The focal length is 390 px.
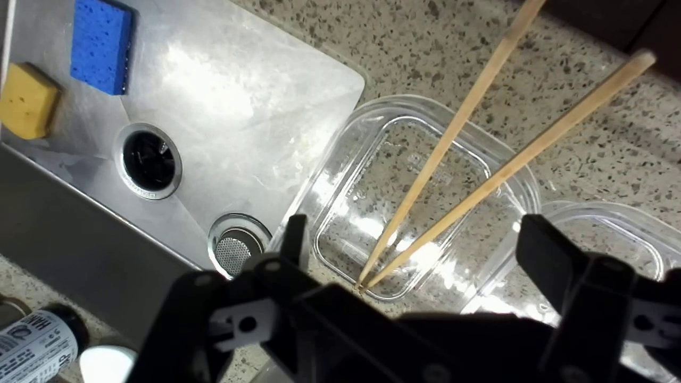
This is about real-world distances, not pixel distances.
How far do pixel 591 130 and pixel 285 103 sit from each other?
1.077ft

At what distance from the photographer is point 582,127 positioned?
10.51 inches

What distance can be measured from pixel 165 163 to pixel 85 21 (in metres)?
0.21

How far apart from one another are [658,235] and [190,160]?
51.7 centimetres

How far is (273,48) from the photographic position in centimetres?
46.5

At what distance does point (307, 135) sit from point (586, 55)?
0.31 m

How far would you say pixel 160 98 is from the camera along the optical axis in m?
0.53

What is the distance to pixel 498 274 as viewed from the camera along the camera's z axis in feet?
1.02

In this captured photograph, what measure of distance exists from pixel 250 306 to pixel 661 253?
0.30 m

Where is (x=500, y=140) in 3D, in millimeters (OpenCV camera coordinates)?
(114, -38, 282)

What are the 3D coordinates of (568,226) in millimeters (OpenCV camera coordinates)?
(167, 25, 289)

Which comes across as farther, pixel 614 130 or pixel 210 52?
pixel 210 52

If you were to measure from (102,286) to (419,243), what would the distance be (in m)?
0.43

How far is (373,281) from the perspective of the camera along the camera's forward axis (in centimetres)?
33.6

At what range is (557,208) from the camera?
11.28 inches

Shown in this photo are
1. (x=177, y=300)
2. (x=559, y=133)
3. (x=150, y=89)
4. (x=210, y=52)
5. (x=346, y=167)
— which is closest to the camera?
(x=177, y=300)

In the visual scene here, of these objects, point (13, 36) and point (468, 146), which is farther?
point (13, 36)

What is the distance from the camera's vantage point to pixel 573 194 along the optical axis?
0.28m

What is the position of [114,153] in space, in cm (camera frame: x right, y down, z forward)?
(-33.8, -5.7, 57.7)

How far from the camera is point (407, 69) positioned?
0.28m

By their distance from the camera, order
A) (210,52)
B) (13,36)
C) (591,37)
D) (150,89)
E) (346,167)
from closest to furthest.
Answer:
(591,37)
(346,167)
(210,52)
(150,89)
(13,36)

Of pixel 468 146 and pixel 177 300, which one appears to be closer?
pixel 177 300

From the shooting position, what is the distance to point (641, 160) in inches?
10.42
